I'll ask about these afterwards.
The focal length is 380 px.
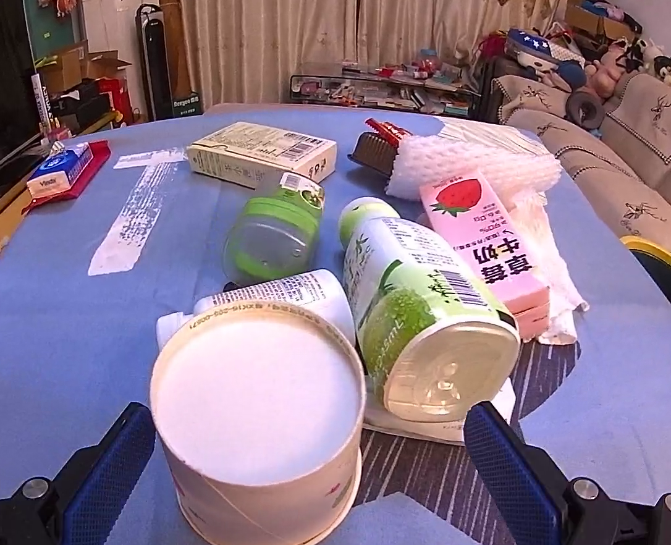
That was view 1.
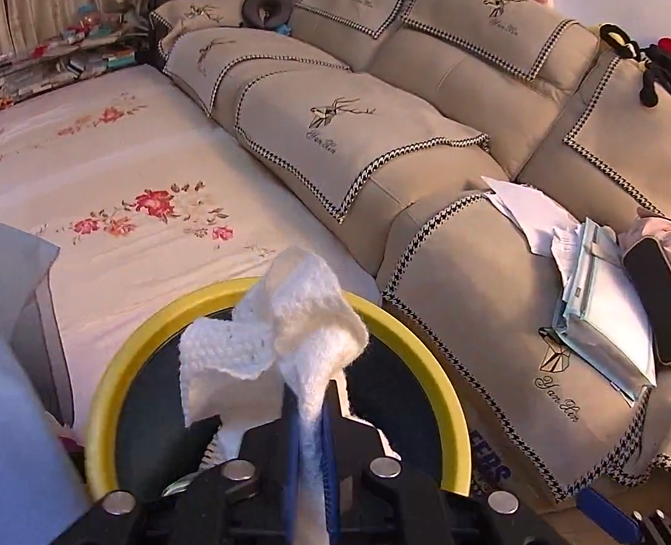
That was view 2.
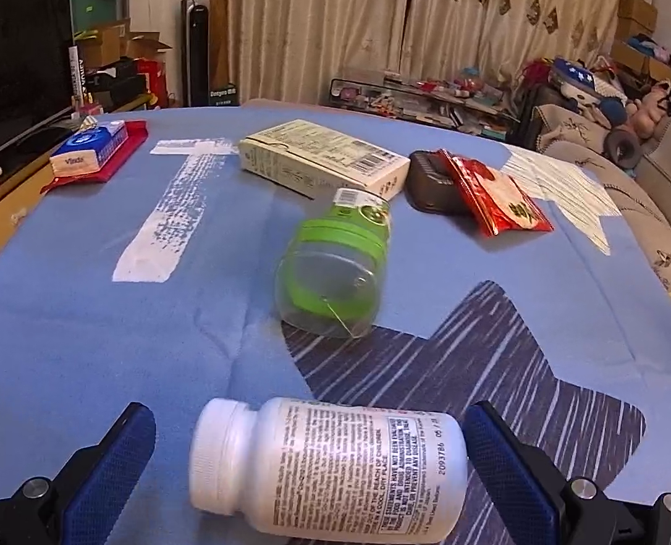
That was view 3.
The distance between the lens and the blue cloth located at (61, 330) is 16.6 centimetres.
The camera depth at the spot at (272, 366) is 17.1 centimetres.
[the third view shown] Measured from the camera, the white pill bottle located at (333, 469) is 9.3 centimetres away.
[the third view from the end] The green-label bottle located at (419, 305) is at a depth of 12.9 centimetres.
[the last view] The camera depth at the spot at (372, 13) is 227.1 centimetres.
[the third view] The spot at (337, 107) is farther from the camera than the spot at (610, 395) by 218.1 centimetres.
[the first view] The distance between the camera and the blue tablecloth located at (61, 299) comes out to 21.1 centimetres.
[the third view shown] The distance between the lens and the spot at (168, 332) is 17.7 centimetres.
